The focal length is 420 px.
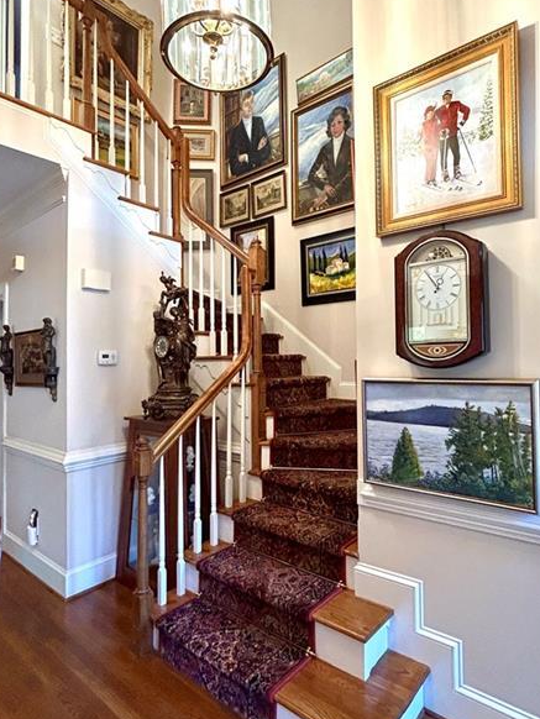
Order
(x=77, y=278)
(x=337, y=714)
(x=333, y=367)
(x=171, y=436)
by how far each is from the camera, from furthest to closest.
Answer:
(x=333, y=367), (x=77, y=278), (x=171, y=436), (x=337, y=714)

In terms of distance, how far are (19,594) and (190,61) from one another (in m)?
3.21

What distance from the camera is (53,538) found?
2.78 m

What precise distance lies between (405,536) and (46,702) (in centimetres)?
175

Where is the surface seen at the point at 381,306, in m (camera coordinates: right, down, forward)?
(0.49, -0.23, 1.89)

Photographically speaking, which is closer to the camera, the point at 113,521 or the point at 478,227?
the point at 478,227

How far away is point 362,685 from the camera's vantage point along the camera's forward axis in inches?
63.2

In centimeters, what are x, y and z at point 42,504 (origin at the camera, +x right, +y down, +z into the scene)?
(-163, 104, 291)

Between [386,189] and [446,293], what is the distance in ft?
1.80

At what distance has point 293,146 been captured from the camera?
13.0 ft

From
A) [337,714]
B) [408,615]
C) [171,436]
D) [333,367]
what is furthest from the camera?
[333,367]

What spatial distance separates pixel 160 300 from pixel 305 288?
1.32 m

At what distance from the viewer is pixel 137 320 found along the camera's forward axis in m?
3.11

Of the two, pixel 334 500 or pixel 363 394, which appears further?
pixel 334 500

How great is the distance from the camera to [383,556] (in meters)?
1.84

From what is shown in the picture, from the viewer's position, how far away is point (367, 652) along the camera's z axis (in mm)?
1637

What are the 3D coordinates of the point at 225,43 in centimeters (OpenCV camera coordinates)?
(-17, -119, 163)

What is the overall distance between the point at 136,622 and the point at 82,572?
2.82ft

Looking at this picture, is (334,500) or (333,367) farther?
(333,367)

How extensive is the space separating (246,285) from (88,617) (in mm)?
2275

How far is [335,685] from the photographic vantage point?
1.61 metres

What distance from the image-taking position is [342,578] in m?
1.99

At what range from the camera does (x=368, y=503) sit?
188cm
